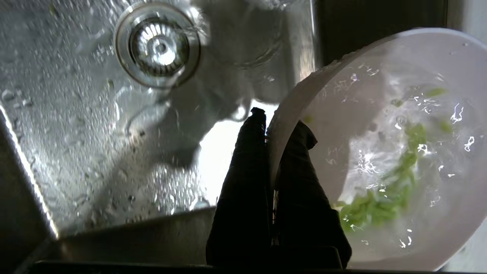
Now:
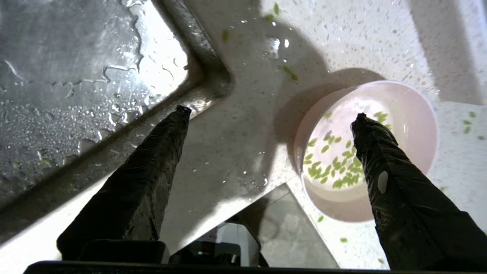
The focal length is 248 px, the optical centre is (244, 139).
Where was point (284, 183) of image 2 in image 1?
out of view
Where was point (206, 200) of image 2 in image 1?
out of view
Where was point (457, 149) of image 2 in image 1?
out of view
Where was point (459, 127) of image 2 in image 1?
out of view
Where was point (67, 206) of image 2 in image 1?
out of view
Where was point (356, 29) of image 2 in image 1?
out of view
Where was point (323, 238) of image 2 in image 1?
out of view
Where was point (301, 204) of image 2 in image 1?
out of view
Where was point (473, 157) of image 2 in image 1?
out of view
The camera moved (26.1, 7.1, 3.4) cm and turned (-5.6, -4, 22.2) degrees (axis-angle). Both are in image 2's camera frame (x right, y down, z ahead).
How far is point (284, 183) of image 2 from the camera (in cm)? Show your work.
Same point in image 1: out of view, so can't triangulate
Estimated depth ~ 25.7 cm
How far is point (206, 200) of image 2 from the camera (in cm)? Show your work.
Same point in image 1: out of view, so can't triangulate
Estimated depth ~ 24.3 cm
